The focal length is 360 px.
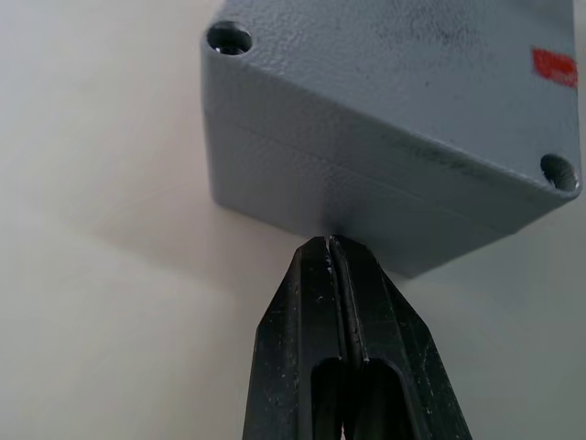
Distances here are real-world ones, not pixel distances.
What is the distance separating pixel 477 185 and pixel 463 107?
14 millimetres

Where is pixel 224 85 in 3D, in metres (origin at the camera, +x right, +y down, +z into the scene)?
(-0.012, -0.022, 0.060)

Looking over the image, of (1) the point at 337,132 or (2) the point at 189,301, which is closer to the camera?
(1) the point at 337,132

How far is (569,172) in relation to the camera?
62mm

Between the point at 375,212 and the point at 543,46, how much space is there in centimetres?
5.3

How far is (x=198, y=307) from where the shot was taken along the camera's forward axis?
0.092 m

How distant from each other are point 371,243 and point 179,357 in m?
0.054

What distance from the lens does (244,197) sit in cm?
9.6

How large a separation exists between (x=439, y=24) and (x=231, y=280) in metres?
0.077

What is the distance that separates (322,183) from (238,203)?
34mm

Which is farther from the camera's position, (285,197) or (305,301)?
(285,197)

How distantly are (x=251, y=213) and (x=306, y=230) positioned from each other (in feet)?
0.054

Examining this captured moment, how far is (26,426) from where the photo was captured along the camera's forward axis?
76mm

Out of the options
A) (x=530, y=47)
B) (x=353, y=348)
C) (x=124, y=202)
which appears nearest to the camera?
(x=353, y=348)

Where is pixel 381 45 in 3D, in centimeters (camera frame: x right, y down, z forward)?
(1.6, -3.2, 6.6)

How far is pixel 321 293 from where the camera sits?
0.224 ft

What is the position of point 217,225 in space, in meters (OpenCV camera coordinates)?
(-0.022, 0.002, 0.103)

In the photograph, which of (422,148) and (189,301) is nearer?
(422,148)

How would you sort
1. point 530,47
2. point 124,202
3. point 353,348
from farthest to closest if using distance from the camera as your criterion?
point 124,202
point 530,47
point 353,348

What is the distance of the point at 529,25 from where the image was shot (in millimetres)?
82

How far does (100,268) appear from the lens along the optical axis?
92 millimetres

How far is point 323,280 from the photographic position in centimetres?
7.3

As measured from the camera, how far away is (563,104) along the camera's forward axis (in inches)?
2.79
